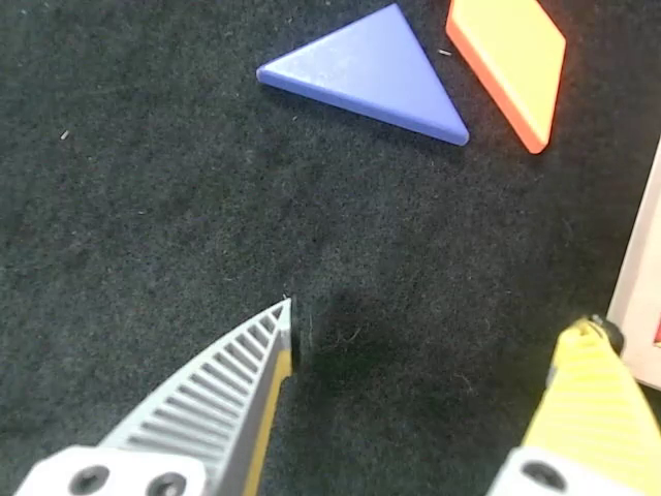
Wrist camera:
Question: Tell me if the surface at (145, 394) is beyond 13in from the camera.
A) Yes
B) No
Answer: B

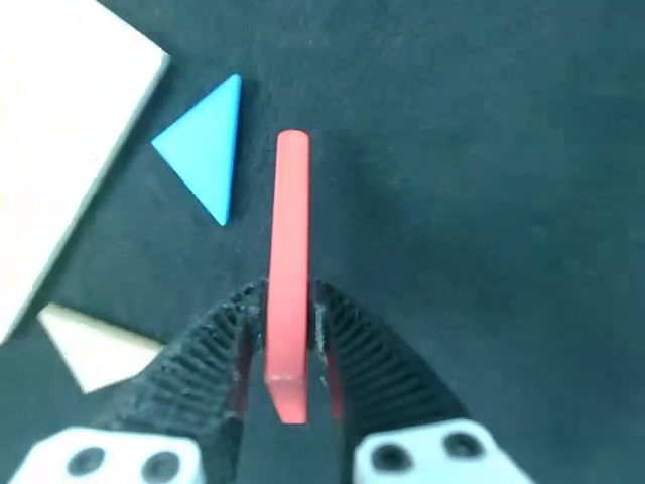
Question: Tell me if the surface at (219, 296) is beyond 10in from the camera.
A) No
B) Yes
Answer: A

